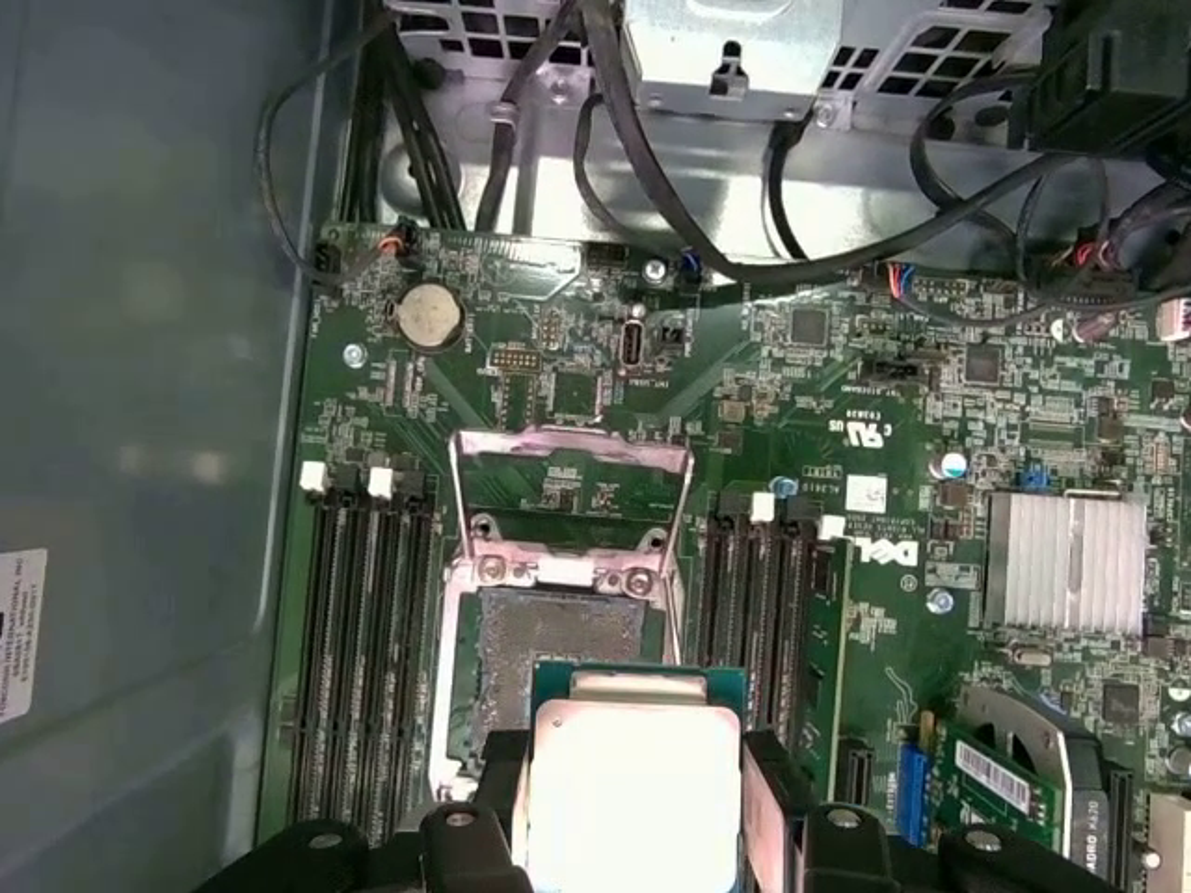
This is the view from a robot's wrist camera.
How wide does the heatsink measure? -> 0.046 m.
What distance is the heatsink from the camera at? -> 0.230 m.
